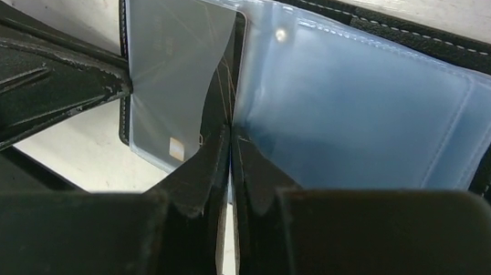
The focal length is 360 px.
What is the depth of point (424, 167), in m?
0.11
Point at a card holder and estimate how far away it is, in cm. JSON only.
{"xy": [349, 110], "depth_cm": 12.0}
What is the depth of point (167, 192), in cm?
7.9
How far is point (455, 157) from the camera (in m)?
0.11
